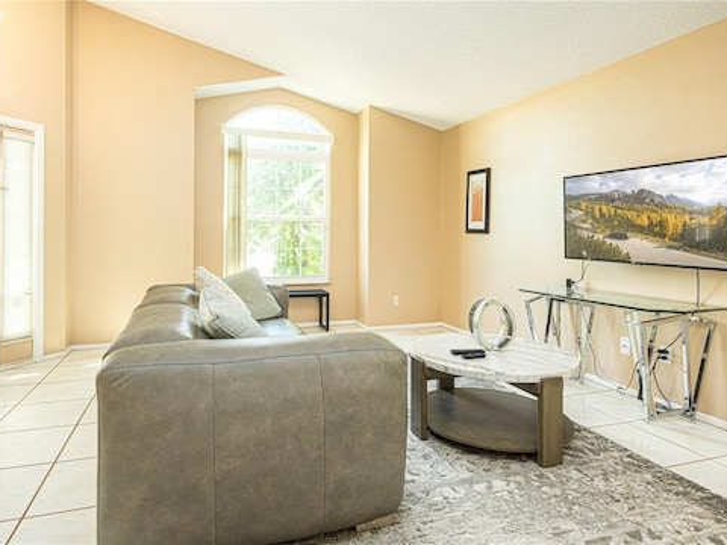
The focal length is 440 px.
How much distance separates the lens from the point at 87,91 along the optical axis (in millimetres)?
4021

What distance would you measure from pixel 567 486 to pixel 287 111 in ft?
15.8

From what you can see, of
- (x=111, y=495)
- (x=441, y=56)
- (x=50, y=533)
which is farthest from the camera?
(x=441, y=56)

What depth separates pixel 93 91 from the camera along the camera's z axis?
4049 mm

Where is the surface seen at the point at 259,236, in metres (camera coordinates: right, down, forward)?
(-1.29, -0.44, 5.32)

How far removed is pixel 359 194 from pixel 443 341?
3.26 m

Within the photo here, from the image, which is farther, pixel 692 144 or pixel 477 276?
pixel 477 276

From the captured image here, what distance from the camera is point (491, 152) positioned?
4911 millimetres

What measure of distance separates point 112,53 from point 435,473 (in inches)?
182

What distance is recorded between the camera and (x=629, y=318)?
3.40 metres

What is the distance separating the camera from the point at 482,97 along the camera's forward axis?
4.55 m

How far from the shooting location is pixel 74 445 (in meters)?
2.27

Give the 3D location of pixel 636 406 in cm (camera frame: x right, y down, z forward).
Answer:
(185, 92, 318)

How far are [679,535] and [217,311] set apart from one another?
2.01m

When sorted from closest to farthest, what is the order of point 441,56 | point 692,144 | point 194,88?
point 692,144 → point 441,56 → point 194,88

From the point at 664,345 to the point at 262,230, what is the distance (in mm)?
4050

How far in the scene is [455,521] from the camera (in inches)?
70.2

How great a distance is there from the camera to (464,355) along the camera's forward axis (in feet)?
8.15

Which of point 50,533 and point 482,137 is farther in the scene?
point 482,137

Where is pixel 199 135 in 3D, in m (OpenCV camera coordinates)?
(-1.90, -1.57, 4.91)

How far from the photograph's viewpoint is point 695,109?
120 inches

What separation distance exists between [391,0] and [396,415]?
293 cm
